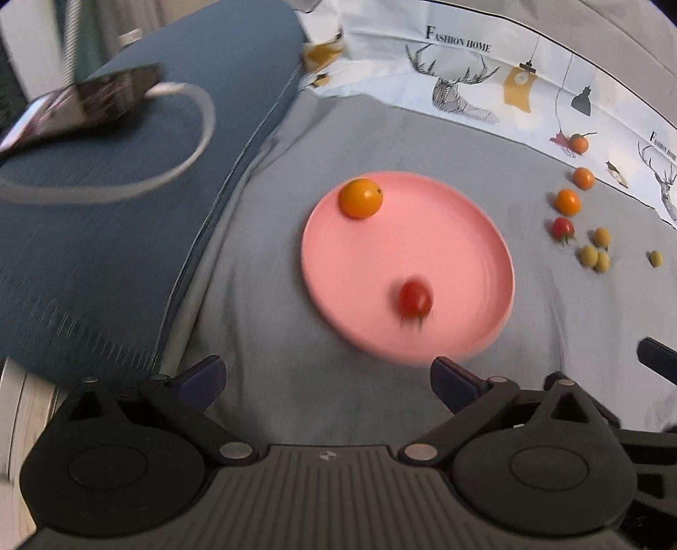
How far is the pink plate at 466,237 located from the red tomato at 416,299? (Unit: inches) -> Straight line: 4.2 inches.
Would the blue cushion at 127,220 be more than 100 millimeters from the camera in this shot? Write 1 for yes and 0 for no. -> 1
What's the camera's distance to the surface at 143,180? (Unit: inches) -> Looks like 6.4 inches.
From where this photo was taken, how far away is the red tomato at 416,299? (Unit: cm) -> Somewhere near 24.1 centimeters.
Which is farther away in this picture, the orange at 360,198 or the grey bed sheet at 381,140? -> Probably the grey bed sheet.
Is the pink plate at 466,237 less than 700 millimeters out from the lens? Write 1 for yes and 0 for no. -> 1
